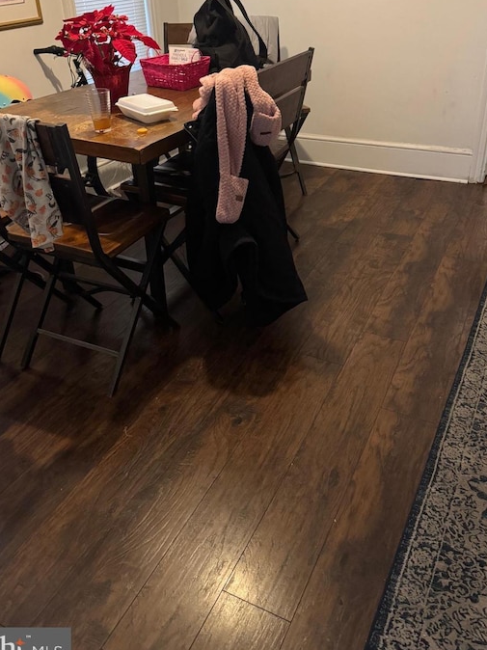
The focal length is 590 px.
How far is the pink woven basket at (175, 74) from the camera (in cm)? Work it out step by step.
Endpoints: (141, 67), (209, 72)
Actual span ~ 29.1 cm
Span in the image = sqrt((209 - 141)**2 + (72 - 67)**2) = 68 px
Depth = focal length * actual span / span in the image = 590 * 29.1 / 68 = 252.5 cm
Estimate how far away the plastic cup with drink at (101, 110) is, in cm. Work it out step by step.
Endpoints: (98, 89), (102, 132)
Actual span ~ 15.8 cm
Span in the image = sqrt((102 - 98)**2 + (132 - 89)**2) = 43 px
Depth = focal length * actual span / span in the image = 590 * 15.8 / 43 = 216.8 cm
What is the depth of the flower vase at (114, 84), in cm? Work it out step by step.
Endpoints: (112, 64), (112, 106)
Actual span ~ 16.5 cm
Span in the image = 106 - 64 = 42 px
Depth = focal length * actual span / span in the image = 590 * 16.5 / 42 = 231.8 cm
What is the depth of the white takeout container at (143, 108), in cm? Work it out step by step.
Endpoints: (118, 100), (171, 116)
Actual span ~ 19.5 cm
Span in the image = sqrt((171 - 118)**2 + (116 - 100)**2) = 55 px
Depth = focal length * actual span / span in the image = 590 * 19.5 / 55 = 209.2 cm
